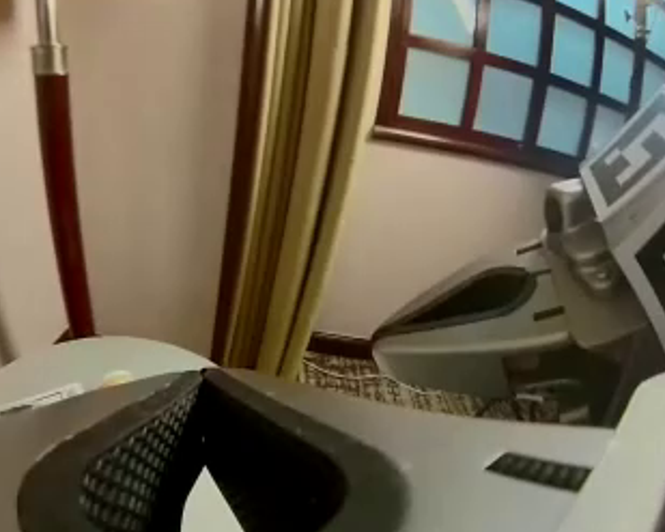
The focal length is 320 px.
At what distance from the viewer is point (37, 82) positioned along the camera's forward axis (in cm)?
30.2

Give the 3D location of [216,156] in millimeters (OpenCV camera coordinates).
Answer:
(-274, -271, 734)

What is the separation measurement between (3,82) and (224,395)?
0.851m

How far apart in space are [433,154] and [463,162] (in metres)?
0.120

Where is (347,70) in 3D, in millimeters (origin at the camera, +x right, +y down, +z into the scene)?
(64, -461, 723)

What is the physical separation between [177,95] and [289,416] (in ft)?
2.591

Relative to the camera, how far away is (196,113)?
0.672 m

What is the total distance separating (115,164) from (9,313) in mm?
535

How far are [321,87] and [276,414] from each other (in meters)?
0.784

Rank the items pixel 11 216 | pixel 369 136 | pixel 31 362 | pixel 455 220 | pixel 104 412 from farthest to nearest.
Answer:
pixel 455 220 > pixel 369 136 > pixel 11 216 > pixel 31 362 > pixel 104 412

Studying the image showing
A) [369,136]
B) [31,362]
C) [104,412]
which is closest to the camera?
[104,412]

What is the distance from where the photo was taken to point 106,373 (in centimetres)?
44.0

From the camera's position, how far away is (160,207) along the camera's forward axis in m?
0.778

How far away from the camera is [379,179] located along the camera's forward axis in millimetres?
1122

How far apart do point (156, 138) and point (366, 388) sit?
1.208 meters

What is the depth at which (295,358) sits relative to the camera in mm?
1101

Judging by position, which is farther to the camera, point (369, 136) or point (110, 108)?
point (369, 136)

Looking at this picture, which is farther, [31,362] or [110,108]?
[110,108]

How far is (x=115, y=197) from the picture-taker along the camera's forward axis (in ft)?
2.423

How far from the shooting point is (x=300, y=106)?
2.518 ft

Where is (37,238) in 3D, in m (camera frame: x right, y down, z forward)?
(-0.825, -0.050, 0.669)

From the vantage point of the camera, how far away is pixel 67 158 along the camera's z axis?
0.401 metres

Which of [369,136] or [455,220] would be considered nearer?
[369,136]
